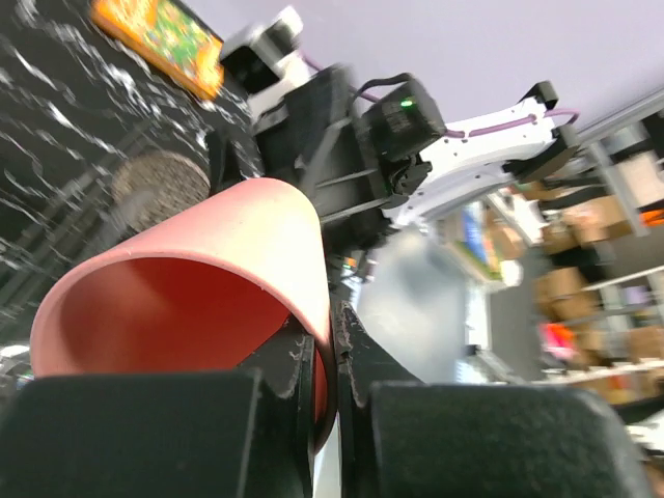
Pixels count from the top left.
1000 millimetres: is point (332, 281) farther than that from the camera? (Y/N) N
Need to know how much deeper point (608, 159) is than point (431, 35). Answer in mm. approx. 353 millimetres
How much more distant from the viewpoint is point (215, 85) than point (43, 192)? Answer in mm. approx. 227 millimetres
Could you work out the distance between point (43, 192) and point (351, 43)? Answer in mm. approx. 603 millimetres
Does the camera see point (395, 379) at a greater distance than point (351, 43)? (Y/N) N
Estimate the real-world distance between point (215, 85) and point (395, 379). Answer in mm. approx. 715 millimetres
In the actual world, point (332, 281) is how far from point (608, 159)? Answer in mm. approx. 912 millimetres
